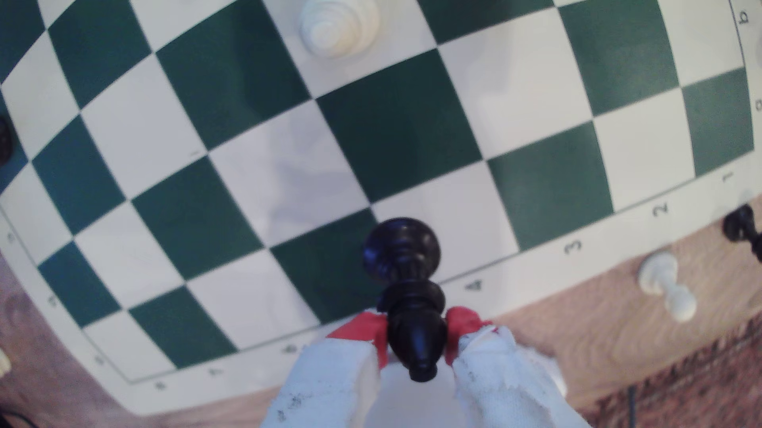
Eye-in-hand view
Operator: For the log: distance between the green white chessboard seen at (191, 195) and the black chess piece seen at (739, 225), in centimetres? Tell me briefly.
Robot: Around 20.4 centimetres, point to point.
